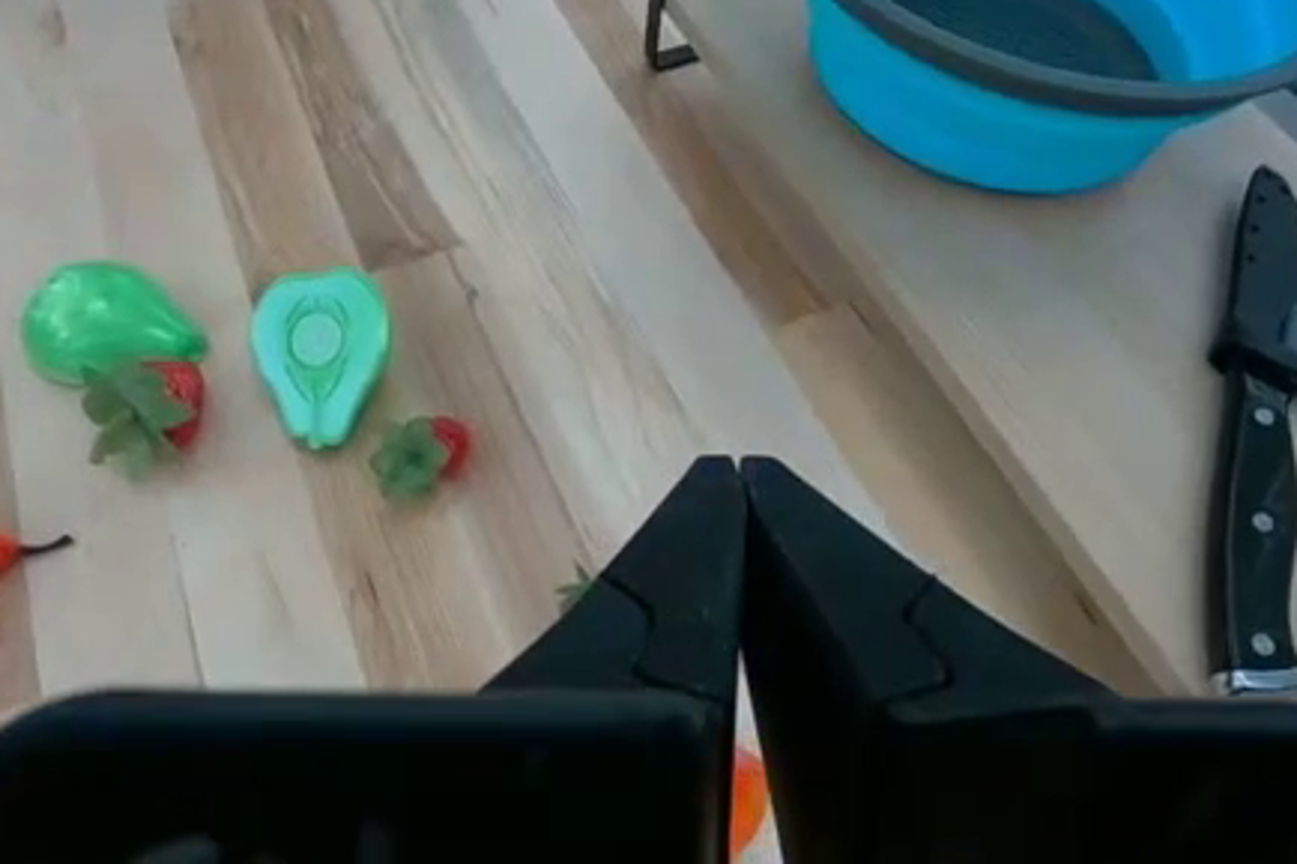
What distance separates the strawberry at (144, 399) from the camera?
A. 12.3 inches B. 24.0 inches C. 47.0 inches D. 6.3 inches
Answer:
A.
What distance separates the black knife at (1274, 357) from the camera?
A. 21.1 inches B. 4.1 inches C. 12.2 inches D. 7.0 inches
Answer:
C.
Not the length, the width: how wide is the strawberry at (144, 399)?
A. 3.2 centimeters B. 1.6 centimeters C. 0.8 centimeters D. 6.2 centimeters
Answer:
A.
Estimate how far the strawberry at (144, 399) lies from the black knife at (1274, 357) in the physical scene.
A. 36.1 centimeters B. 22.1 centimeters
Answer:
A.
